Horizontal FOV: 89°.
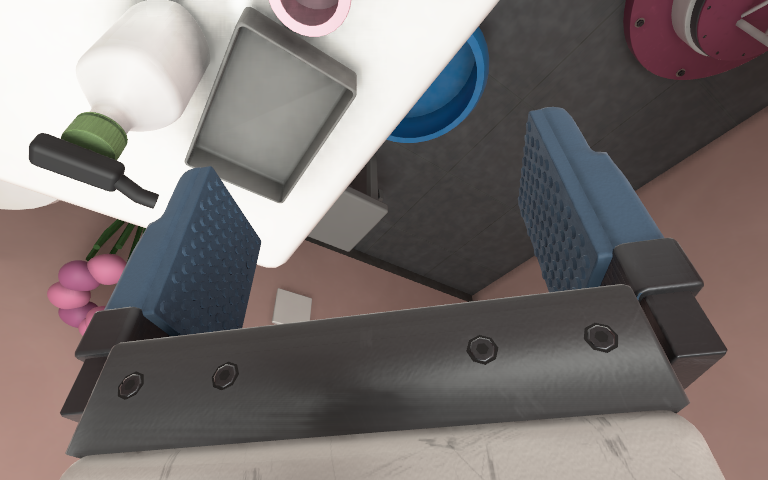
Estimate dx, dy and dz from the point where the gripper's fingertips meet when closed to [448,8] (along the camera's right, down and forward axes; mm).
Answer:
(58, -179, 204)

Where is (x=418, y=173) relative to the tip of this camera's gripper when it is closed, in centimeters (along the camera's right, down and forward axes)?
(14.2, -24.9, 144.7)

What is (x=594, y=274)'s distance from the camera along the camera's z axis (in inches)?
3.20

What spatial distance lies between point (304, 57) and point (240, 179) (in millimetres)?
167

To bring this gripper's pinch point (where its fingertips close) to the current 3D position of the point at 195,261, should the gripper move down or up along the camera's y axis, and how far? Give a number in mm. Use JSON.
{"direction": "down", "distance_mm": 24}

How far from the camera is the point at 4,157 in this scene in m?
0.437

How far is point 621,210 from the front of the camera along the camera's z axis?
0.267 feet

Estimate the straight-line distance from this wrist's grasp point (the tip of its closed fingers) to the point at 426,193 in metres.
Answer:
1.554

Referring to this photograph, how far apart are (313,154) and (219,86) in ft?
0.353

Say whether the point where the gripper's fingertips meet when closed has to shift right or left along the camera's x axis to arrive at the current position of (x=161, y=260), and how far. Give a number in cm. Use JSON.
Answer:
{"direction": "left", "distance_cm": 5.3}

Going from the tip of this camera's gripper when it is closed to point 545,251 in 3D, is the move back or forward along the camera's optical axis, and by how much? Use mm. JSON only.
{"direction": "back", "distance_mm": 18}

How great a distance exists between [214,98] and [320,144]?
0.112 m

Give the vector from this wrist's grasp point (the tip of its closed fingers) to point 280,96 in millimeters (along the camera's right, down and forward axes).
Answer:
(-99, -124, 258)

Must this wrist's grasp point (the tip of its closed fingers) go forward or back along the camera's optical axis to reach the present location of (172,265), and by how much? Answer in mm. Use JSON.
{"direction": "back", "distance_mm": 33}

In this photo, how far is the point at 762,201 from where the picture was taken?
130.5cm

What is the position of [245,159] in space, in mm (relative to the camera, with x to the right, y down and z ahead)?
(-157, -91, 445)

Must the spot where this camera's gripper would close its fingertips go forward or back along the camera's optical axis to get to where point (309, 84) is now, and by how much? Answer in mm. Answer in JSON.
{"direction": "forward", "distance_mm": 249}

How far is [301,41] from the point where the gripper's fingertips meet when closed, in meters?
0.273

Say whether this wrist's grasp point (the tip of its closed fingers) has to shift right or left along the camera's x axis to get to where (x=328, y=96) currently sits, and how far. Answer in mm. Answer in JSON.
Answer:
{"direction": "left", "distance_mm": 52}

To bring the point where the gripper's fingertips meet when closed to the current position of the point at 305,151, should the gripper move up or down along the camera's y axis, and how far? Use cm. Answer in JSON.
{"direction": "up", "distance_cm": 8.1}
